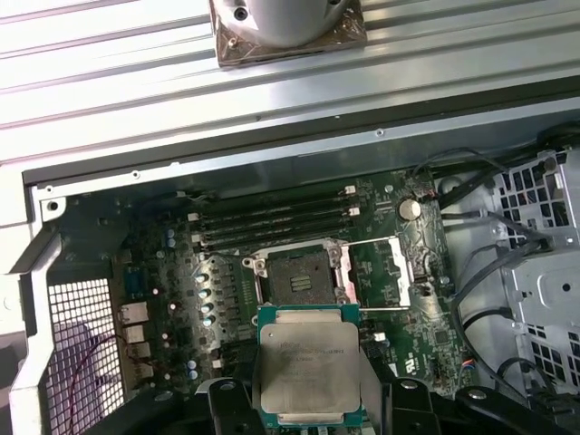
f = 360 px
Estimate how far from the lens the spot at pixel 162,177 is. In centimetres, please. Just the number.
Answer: 20.1
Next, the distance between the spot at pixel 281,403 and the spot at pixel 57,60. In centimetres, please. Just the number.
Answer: 42.3
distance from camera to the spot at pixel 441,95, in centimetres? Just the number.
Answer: 36.2
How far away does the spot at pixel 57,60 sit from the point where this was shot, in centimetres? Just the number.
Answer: 38.5
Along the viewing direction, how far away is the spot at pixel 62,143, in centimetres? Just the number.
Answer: 37.6
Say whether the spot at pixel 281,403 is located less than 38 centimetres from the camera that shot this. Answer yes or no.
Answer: Yes.
